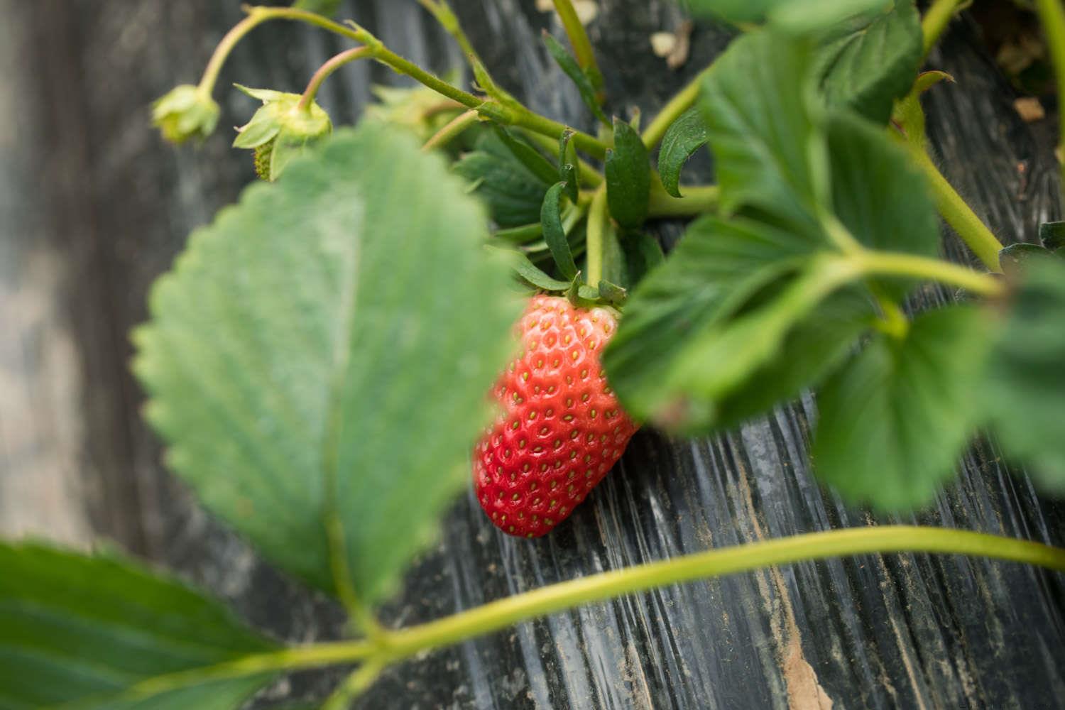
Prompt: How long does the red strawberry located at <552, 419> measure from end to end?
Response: 0.044 meters.

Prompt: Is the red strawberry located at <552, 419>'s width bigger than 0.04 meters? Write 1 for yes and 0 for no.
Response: 0

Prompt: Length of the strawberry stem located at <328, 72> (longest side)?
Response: 0.016 meters.

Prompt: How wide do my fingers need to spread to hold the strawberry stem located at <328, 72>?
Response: 0.002 meters.

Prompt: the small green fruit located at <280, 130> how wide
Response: 0.014 meters.

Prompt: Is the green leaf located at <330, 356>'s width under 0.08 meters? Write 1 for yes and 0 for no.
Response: 1

